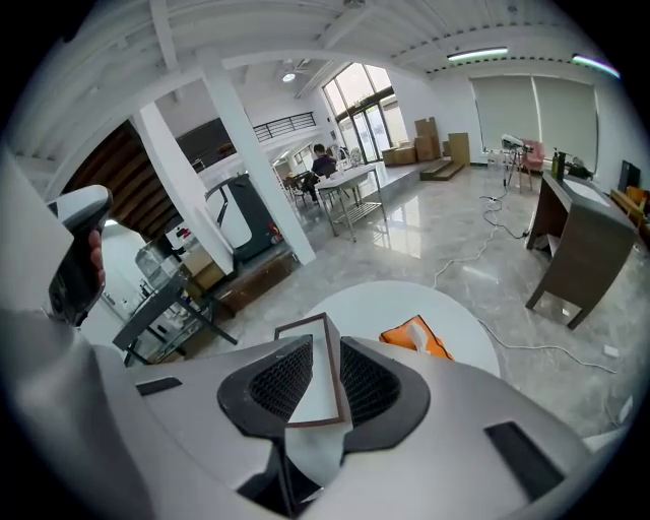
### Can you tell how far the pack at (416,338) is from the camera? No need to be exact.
The range from the camera to the pack at (416,338) is 8 in.

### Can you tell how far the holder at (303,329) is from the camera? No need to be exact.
The range from the camera to the holder at (303,329) is 12 in.

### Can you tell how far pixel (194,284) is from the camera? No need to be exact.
The range from the camera to pixel (194,284) is 51 in.

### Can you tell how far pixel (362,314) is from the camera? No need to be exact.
The range from the camera to pixel (362,314) is 15 in.

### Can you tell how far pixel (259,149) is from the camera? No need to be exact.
The range from the camera to pixel (259,149) is 49 in.

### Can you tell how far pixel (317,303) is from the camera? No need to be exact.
The range from the camera to pixel (317,303) is 54 in.

